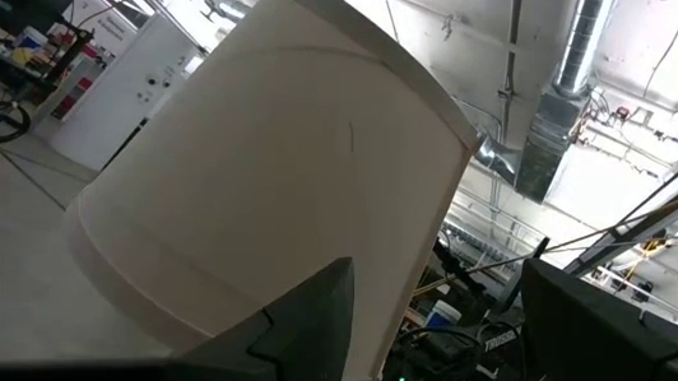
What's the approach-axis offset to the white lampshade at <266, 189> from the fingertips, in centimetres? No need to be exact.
around 11 cm
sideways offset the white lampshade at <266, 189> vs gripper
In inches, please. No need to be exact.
left by 3 in
